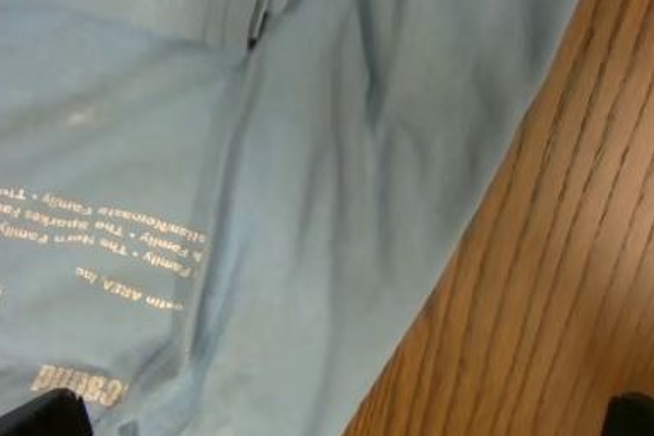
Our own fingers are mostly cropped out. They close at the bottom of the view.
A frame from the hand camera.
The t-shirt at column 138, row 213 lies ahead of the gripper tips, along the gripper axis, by 14.3 cm.
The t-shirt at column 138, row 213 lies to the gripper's left.
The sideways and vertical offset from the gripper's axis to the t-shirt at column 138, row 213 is 8.9 cm left and 2.6 cm down.
